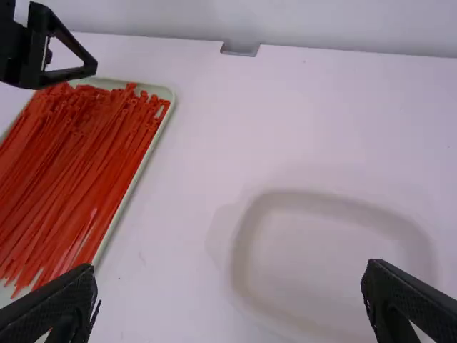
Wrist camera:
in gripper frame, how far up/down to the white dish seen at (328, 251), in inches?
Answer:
Move 5.2 inches down.
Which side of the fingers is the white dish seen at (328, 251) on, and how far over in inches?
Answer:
4.2 inches right or so.
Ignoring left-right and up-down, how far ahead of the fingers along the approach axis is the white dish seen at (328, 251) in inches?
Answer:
About 6.5 inches along the axis.
